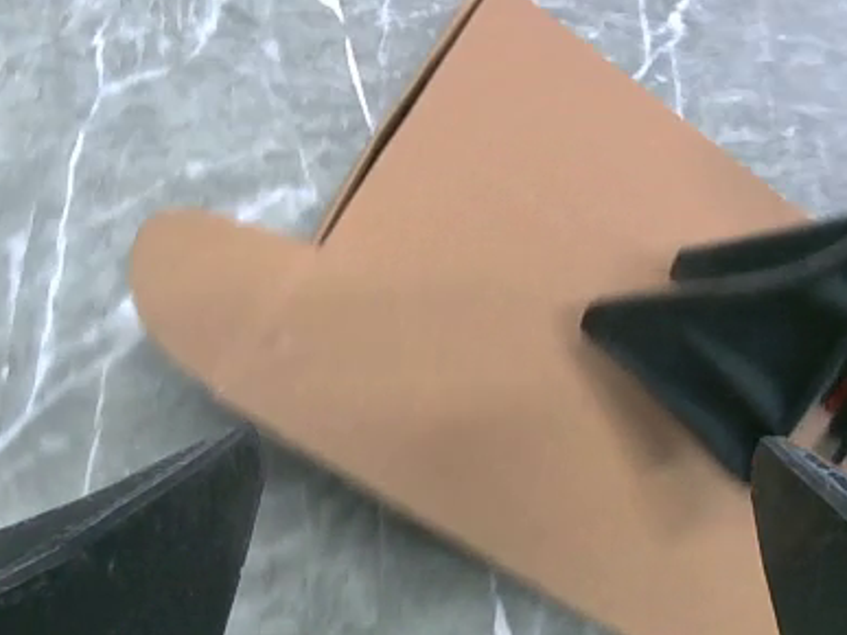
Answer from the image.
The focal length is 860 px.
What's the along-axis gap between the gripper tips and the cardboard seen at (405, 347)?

0.097 m

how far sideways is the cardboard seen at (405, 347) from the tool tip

left: 0.039 m

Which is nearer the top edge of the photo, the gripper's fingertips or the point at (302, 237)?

the point at (302, 237)

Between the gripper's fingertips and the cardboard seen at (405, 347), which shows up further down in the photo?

the gripper's fingertips

